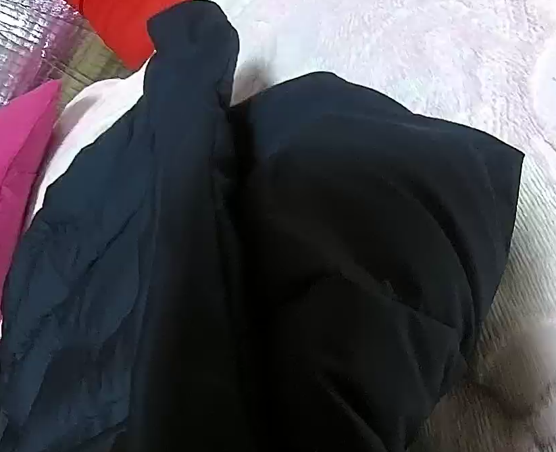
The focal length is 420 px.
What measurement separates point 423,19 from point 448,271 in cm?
15.1

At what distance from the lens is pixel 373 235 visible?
97 mm

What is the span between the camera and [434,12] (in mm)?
180

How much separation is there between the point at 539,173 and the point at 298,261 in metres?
0.092

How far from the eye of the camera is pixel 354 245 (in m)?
0.097

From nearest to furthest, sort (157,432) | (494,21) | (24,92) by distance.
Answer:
(157,432) < (494,21) < (24,92)

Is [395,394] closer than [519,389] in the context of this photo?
Yes

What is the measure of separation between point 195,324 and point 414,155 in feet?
0.241

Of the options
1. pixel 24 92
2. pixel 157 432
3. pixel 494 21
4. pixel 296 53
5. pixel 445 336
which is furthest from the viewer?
pixel 24 92

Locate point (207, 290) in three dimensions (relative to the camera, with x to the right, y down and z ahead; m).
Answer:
(-0.016, 0.014, 0.091)

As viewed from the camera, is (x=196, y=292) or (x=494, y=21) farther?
(x=494, y=21)

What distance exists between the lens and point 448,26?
17.1 cm

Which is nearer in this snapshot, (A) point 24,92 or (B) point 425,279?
(B) point 425,279

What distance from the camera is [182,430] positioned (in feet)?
0.227

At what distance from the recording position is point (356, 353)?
81 mm

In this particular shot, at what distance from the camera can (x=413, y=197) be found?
0.101 meters

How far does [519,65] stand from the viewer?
0.452 ft

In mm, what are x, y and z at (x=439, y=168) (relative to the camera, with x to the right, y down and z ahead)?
(44, -17, 108)

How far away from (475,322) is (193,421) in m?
0.076

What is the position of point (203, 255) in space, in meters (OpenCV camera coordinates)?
(-0.018, 0.007, 0.097)

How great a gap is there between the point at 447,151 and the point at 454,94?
0.059 m

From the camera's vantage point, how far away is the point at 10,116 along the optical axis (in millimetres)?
414
